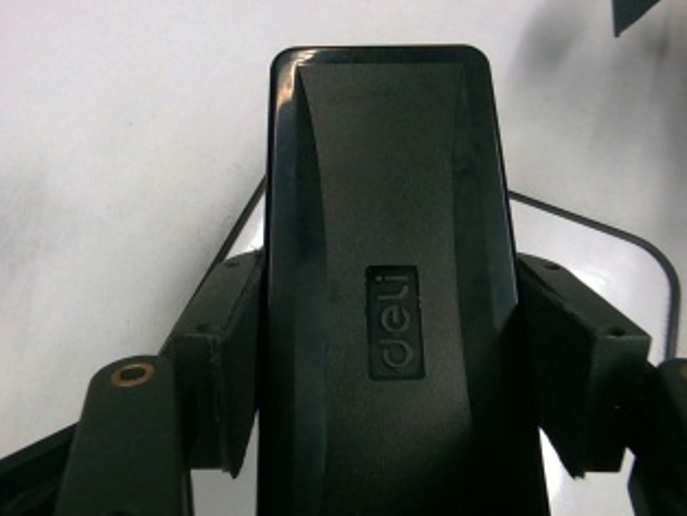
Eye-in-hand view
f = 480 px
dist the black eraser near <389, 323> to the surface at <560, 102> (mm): 190
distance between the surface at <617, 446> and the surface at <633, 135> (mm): 192
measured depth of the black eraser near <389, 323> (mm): 79
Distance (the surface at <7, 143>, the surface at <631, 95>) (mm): 282
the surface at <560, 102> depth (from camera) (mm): 221
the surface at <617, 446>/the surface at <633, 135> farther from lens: surface at <633, 135>
